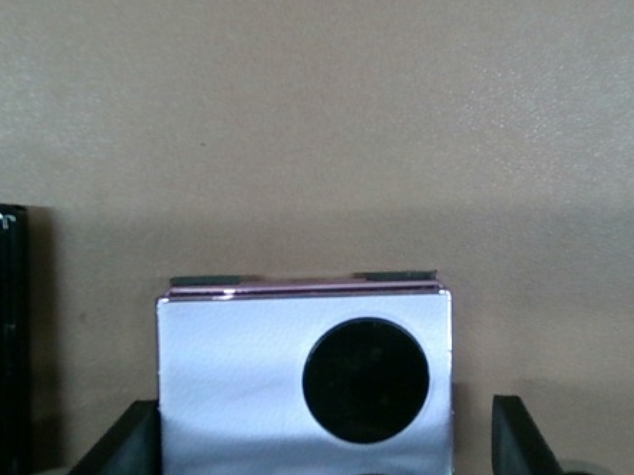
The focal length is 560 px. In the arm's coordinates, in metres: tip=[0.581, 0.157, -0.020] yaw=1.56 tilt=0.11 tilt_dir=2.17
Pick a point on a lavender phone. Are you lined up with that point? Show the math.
Lavender phone: at (304, 401)
Where the gripper would land: (331, 408)
Offset right in the picture ~ -0.007 m
Offset up in the picture ~ 0.013 m
Picture right, in the arm's axes = (cos(yaw), sin(yaw)) = (cos(1.56), sin(1.56)) = (0.011, 1.000)
Picture up, in the arm's axes = (-sin(yaw), cos(yaw)) = (-1.000, 0.011)
Move = offset right * picture right + offset up * picture up = -0.007 * (0.011, 1.000) + 0.013 * (-1.000, 0.011) = (-0.013, -0.007) m
New position = tip + move = (0.581, 0.157) + (-0.013, -0.007) = (0.568, 0.150) m
Distance to move = sqrt((-0.013)**2 + (-0.007)**2) = 0.015 m
Lined up (within 0.02 m)? 0.015 < 0.02, so yes
